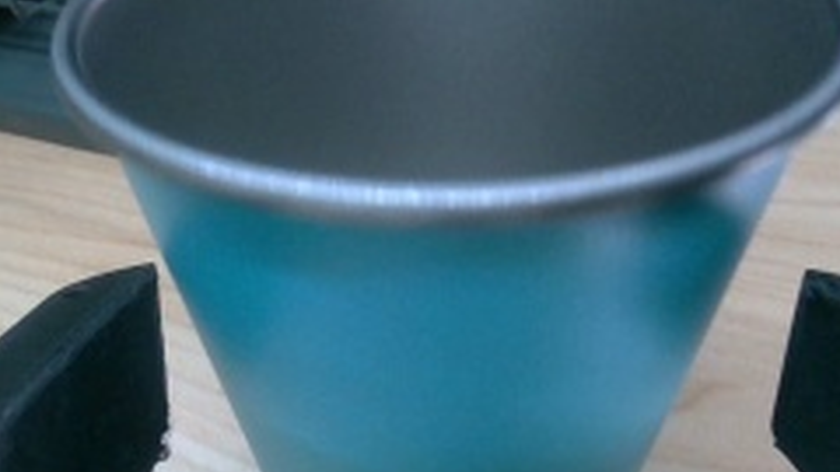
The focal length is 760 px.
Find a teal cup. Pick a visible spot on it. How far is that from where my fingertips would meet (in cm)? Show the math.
Where the fingertips would meet: at (454, 320), depth ≈ 11.2 cm
Teal cup: at (460, 316), depth ≈ 6.7 cm
Ahead = object depth − fingertip depth = 6.7 − 11.2 = -4.5 cm
Right of the fingertips ≈ -0.3 cm
Down from the fingertips ≈ -0.3 cm
Total distance = √(ahead² + right² + down²) = √((-4.5)² + (-0.3)² + (-0.3)²) = 4.5 cm
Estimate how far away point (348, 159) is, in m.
0.132
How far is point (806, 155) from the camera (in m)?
0.255
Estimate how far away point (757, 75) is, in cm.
9.3
